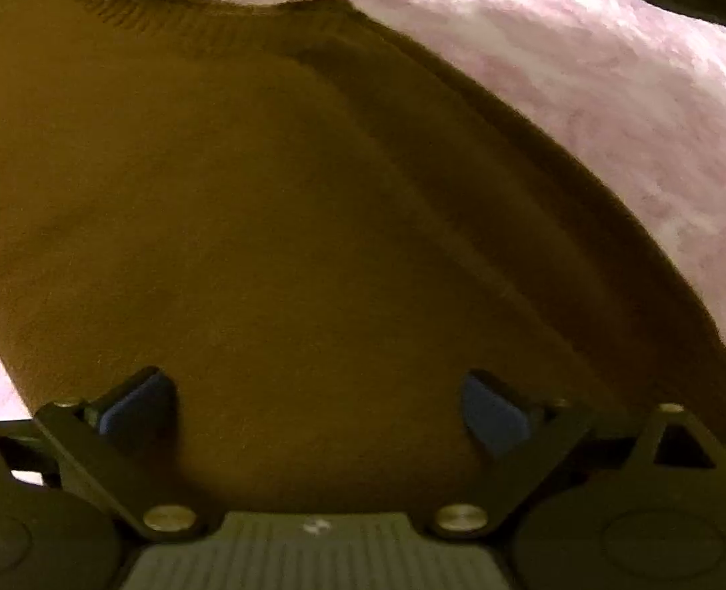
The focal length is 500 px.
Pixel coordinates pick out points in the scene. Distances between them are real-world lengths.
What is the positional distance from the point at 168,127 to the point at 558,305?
16.6cm

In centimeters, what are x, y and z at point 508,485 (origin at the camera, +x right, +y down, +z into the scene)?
(2.3, 2.9, 7.2)

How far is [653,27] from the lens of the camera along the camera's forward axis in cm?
37.0

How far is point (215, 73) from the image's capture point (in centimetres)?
19.1

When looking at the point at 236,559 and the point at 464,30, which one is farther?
the point at 464,30

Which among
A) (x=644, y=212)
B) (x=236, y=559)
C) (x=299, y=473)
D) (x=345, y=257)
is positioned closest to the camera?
(x=236, y=559)

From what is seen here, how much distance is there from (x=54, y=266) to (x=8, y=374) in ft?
0.147

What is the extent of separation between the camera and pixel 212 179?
0.571 ft

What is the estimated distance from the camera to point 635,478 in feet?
0.220

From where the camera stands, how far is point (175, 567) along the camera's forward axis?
52 mm

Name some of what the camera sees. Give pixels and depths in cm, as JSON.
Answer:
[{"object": "sweater", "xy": [207, 205], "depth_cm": 17.0}, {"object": "bed", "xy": [561, 51], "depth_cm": 30.5}]

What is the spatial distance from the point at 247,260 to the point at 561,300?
0.117 m

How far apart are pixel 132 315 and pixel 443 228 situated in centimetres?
11.2

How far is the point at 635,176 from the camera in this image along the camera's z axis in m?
0.267

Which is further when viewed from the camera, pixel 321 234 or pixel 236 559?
pixel 321 234

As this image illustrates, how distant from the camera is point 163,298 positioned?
156 mm

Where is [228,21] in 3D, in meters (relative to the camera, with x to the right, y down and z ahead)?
(-0.061, -0.128, 0.204)

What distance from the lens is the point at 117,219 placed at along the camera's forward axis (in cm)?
16.4
